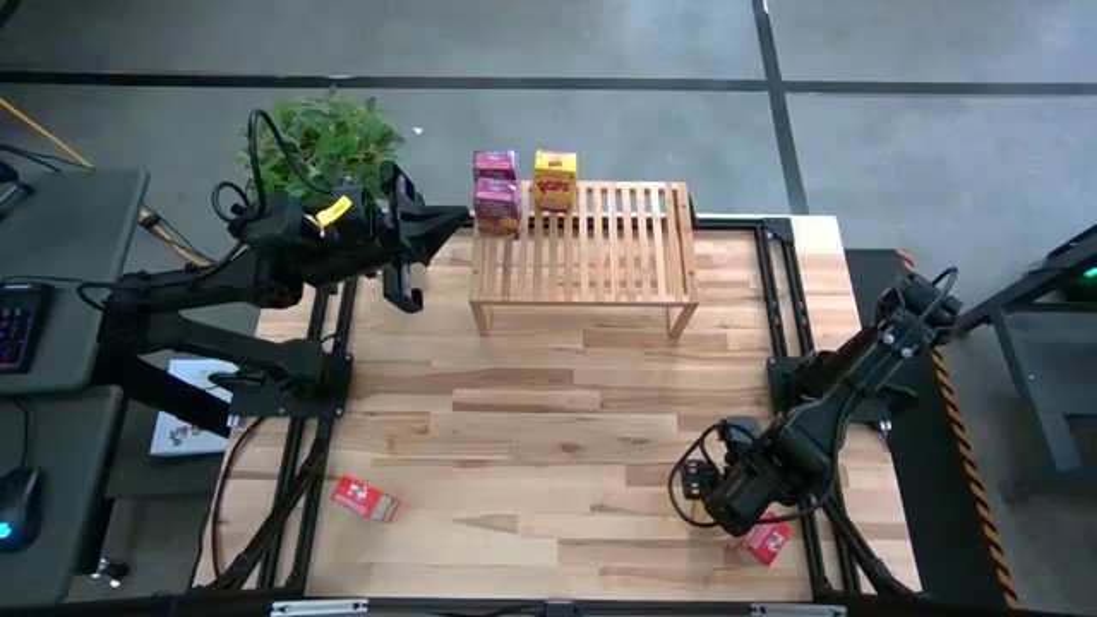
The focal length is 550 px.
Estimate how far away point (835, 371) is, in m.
0.862
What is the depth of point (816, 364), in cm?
88.5
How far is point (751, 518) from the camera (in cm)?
63.6
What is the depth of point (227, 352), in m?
0.813
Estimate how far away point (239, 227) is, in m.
0.563
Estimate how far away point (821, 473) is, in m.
0.616
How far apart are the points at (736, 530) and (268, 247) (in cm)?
61.8
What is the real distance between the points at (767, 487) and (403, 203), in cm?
53.3
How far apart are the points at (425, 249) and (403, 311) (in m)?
0.079
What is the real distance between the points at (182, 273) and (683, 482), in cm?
70.2
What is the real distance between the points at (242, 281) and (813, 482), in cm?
69.6
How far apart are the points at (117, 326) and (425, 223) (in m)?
0.421
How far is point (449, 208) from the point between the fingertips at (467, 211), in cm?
1.9
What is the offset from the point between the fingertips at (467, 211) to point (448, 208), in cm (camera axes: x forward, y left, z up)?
-0.1, 2.1, 0.4
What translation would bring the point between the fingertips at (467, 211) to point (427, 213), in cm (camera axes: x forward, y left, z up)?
0.0, 4.4, -0.2
